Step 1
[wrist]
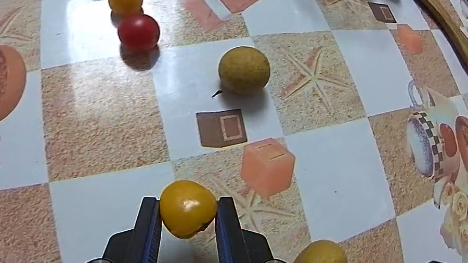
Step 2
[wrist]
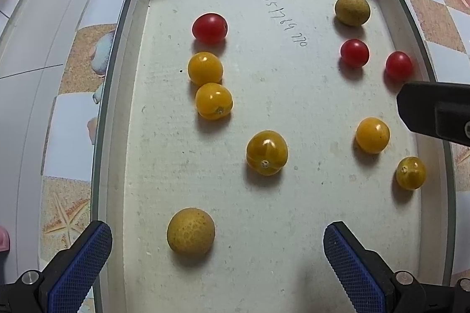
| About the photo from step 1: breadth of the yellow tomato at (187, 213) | 2 centimetres |
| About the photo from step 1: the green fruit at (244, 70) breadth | 3 centimetres |
